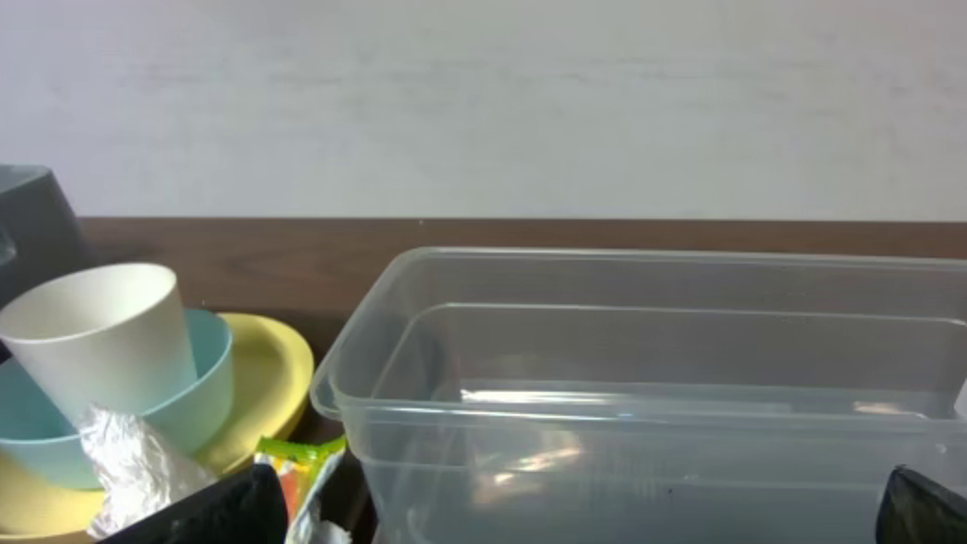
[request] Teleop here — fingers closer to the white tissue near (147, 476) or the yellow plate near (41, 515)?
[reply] The white tissue
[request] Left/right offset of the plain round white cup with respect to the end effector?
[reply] Left by 0.232 m
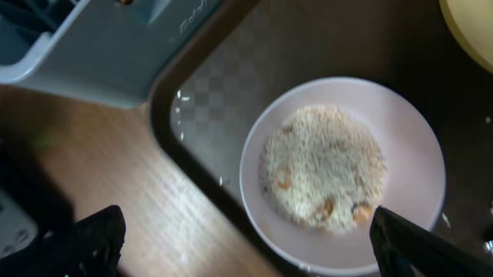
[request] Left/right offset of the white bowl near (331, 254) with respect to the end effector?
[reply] Right by 0.058 m
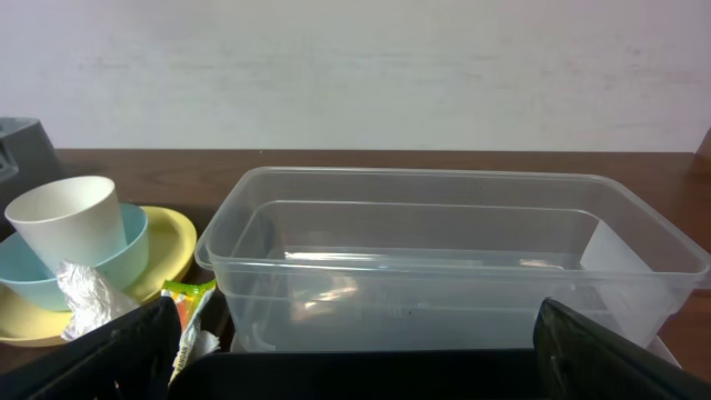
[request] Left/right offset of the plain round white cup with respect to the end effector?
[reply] Left by 0.221 m
